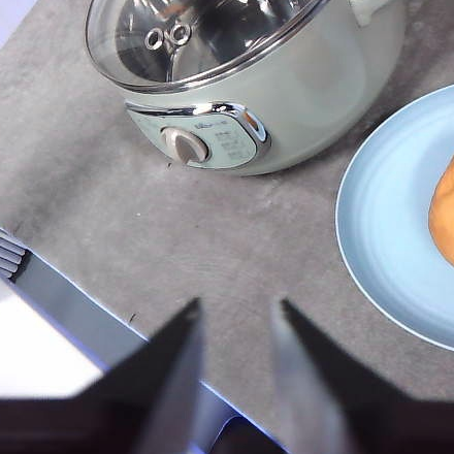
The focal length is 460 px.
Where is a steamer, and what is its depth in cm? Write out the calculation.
Position in the image: (315, 87)
Endpoints: (101, 74), (390, 74)
Span in pixels = 390 - 101 = 289 px
Real span ≈ 22.4 cm
Distance = focal length × real span / span in pixels = 460 × 22.4 / 289 = 35.7 cm
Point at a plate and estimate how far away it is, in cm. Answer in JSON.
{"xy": [386, 230], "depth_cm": 34.3}
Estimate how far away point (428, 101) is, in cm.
35.4
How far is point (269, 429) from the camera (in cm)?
32.7
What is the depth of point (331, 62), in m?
0.32
